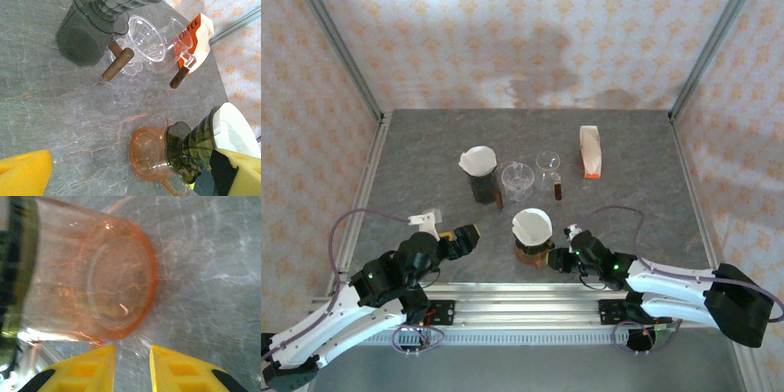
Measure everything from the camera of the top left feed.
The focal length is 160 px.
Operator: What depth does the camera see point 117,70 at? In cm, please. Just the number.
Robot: 28.2
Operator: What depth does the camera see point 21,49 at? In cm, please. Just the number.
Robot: 24.6
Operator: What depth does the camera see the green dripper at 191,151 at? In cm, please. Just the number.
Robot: 21.0
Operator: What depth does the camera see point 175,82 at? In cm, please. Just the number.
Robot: 40.4
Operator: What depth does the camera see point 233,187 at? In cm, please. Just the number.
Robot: 7.4
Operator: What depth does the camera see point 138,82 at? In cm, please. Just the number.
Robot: 38.7
